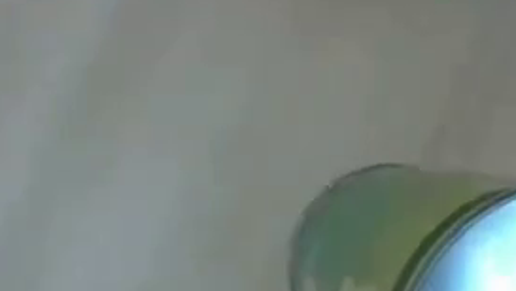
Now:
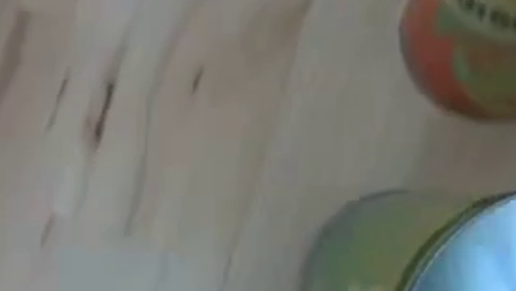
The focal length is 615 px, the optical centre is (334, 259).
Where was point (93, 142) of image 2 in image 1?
out of view
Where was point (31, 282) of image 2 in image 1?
out of view
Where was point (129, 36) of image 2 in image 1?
out of view
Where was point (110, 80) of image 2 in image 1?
out of view
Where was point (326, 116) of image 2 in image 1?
out of view
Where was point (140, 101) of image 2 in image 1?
out of view
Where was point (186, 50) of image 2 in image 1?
out of view
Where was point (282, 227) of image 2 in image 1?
out of view
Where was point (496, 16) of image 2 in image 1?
out of view
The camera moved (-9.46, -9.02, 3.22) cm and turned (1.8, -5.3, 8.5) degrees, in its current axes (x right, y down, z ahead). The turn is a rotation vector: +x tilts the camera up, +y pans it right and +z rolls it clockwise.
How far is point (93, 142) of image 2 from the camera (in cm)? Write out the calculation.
In image 1: out of view, so can't triangulate
Depth by eye ≈ 27.1 cm
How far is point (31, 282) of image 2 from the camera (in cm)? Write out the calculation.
In image 1: out of view, so can't triangulate
Depth by eye ≈ 26.4 cm
